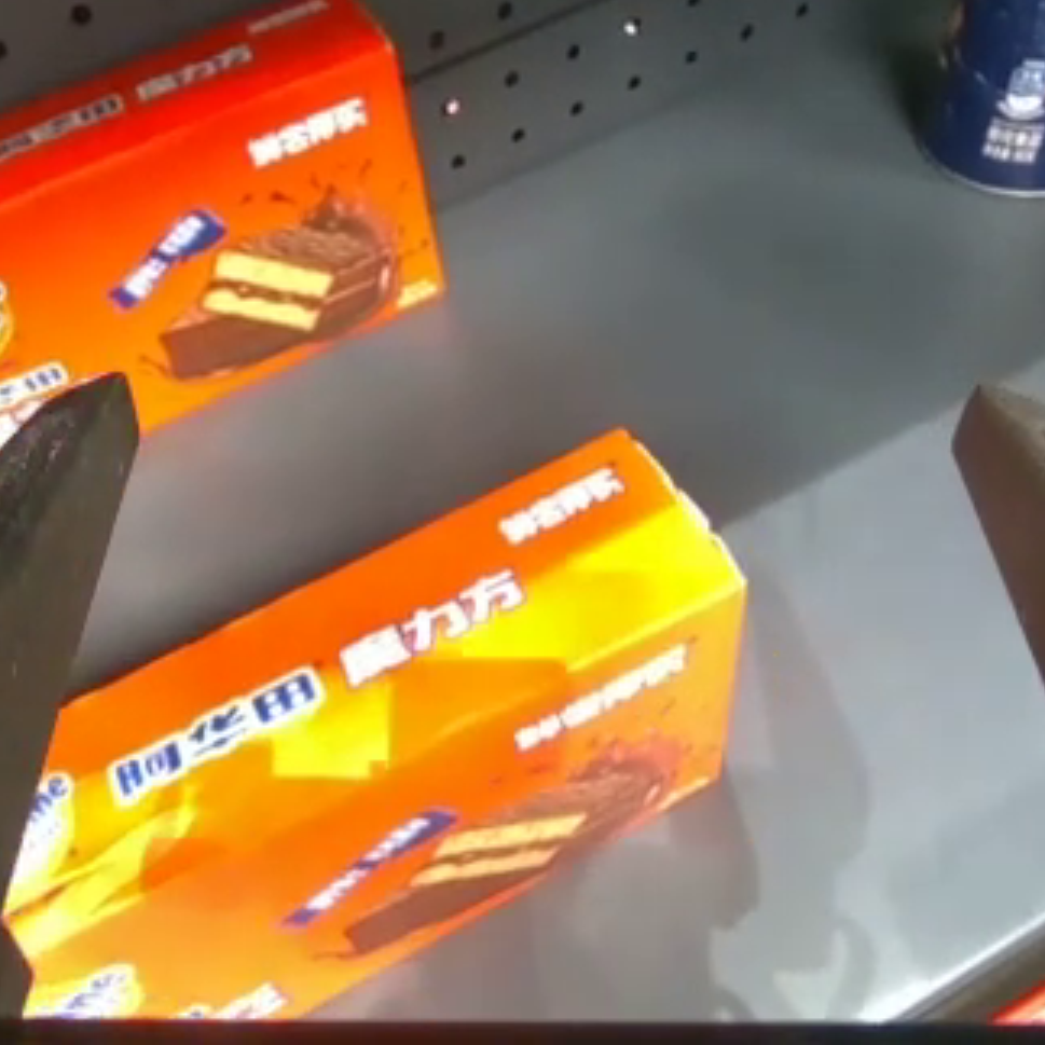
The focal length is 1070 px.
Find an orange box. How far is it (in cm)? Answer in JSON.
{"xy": [163, 231], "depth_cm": 29.9}
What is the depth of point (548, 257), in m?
0.372
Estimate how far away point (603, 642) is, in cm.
17.8
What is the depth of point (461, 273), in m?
0.373
